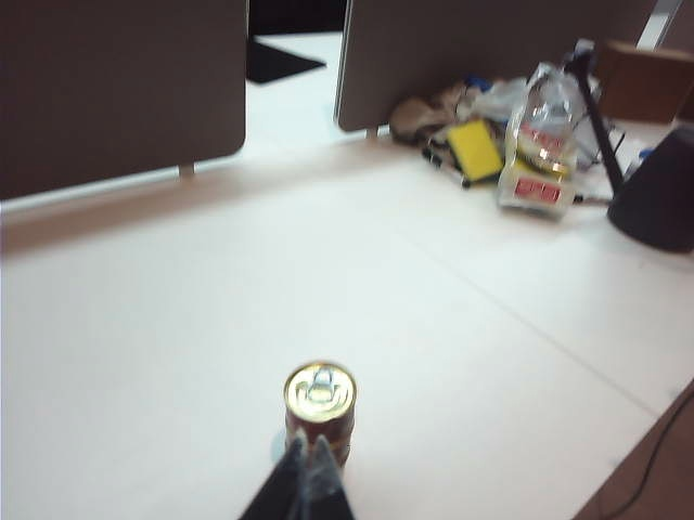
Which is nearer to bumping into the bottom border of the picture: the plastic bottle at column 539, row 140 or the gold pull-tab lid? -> The gold pull-tab lid.
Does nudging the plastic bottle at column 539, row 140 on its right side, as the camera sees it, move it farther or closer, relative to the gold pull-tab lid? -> Closer.
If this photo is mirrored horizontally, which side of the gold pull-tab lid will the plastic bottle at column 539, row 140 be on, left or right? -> Left.
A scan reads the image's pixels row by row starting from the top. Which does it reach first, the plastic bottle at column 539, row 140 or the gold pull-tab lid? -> The plastic bottle.
